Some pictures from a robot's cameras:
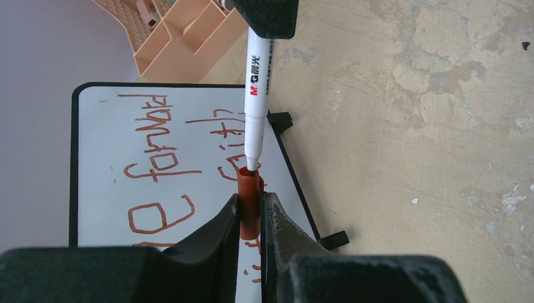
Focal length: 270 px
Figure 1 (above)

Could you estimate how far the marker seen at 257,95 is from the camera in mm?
around 106 mm
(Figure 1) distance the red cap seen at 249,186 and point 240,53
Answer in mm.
around 369 mm
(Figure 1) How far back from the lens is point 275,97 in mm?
around 383 mm
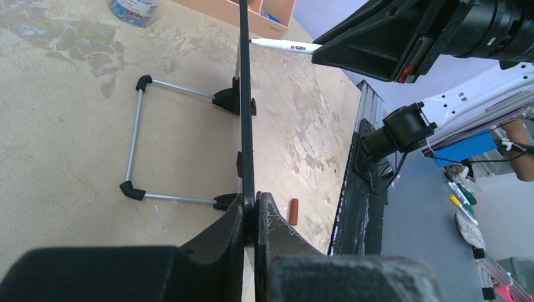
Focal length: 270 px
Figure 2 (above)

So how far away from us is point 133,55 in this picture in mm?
around 350 mm
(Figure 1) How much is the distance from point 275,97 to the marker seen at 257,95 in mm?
around 282 mm
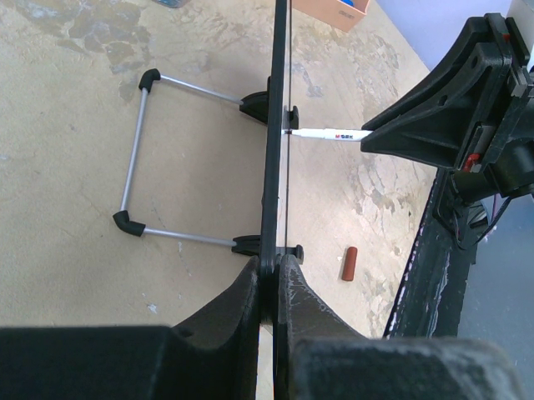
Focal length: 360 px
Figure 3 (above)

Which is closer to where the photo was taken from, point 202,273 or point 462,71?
point 462,71
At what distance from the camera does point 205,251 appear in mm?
around 319 mm
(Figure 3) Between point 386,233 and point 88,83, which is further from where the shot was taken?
point 386,233
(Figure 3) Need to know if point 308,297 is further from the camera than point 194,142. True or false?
false
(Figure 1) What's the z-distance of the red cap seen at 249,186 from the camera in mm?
around 135 mm
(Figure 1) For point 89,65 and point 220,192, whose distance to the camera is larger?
point 89,65
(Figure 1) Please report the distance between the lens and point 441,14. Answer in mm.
around 286 mm
